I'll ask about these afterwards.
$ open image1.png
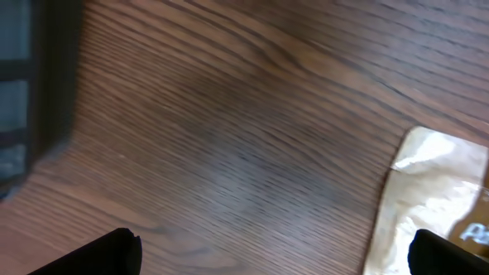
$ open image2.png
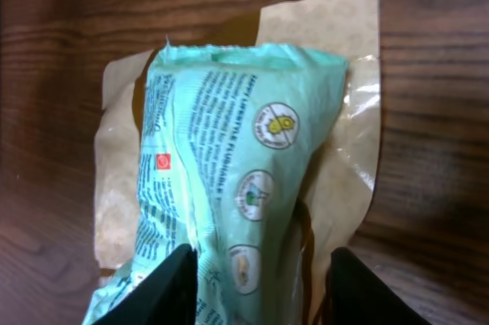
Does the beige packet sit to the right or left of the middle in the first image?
right
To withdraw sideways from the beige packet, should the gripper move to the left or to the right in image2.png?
left
